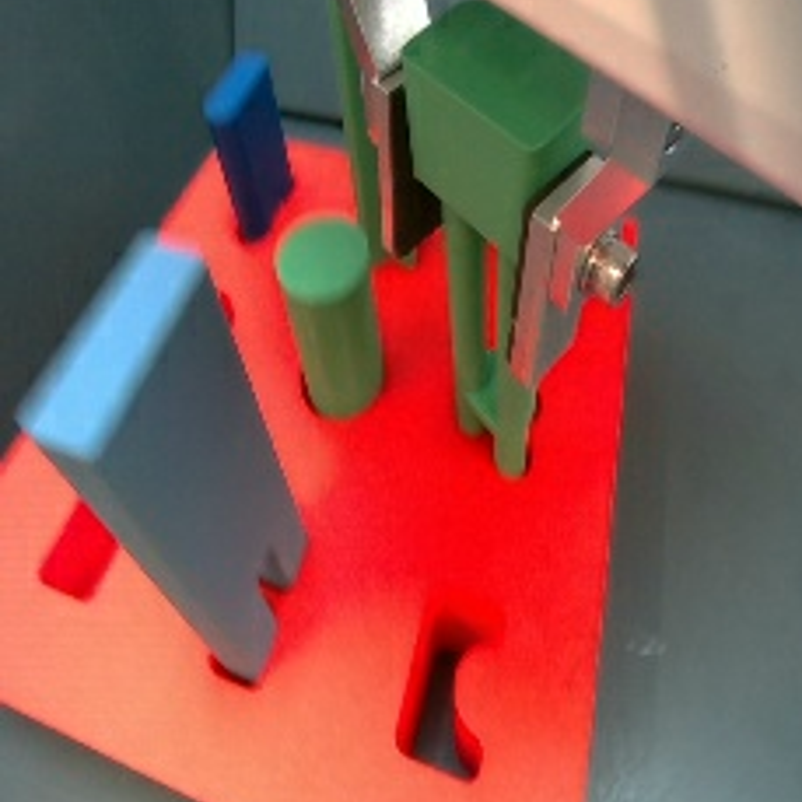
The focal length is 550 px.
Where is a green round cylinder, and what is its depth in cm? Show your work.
Position in the image: (323, 267)
Edge pixels: (291, 324), (371, 313)
Size in pixels = √((371 - 291)² + (324 - 313)²) = 81 px
Real size ≈ 2.8 cm
Depth = focal length × real size / size in pixels = 550 × 2.8 / 81 = 19.0 cm
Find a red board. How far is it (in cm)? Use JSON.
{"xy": [418, 548], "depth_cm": 19.2}
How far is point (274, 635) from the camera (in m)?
0.178
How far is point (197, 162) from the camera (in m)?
0.379
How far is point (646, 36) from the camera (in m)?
0.072
